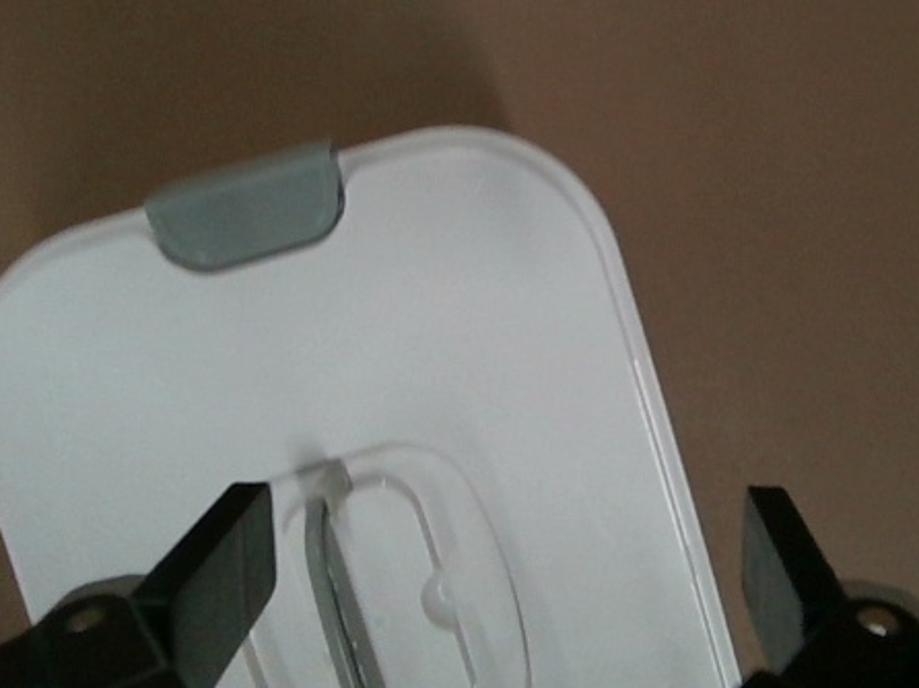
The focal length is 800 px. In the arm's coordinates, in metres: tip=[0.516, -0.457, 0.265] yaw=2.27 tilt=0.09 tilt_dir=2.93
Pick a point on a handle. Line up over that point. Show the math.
Handle: pixel (466, 598)
Going straight down, the gripper lands at: (505, 397)
Offset right in the picture ≈ -0.016 m
Offset up in the picture ≈ -0.073 m
Picture right, in the arm's axes = (cos(yaw), sin(yaw)) = (cos(2.27), sin(2.27)) = (-0.644, 0.765)
Picture up, in the arm's axes = (-sin(yaw), cos(yaw)) = (-0.765, -0.644)
Move = offset right × picture right + offset up × picture up = -0.016 × (-0.644, 0.765) + (-0.073) × (-0.765, -0.644) = (0.066, 0.035) m
New position = tip + move = (0.516, -0.457) + (0.066, 0.035) = (0.582, -0.422) m
Length of the move = √(0.066² + 0.035²) = 0.075 m
Lined up before the move (within 0.02 m)? 0.075 ≥ 0.02, so no
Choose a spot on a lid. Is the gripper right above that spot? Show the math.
Lid: pixel (431, 371)
Going straight down, the gripper lands at: (505, 397)
Offset right in the picture ≈ -0.025 m
Offset up in the picture ≈ 0.009 m
Picture right, in the arm's axes = (cos(yaw), sin(yaw)) = (cos(2.27), sin(2.27)) = (-0.644, 0.765)
Picture up, in the arm's axes = (-sin(yaw), cos(yaw)) = (-0.765, -0.644)
Move = offset right × picture right + offset up × picture up = -0.025 × (-0.644, 0.765) + 0.009 × (-0.765, -0.644) = (0.009, -0.025) m
New position = tip + move = (0.516, -0.457) + (0.009, -0.025) = (0.525, -0.482) m
Length of the move = √(0.009² + (-0.025)²) = 0.027 m
Lined up (within 0.02 m)? 0.027 ≥ 0.02, so no
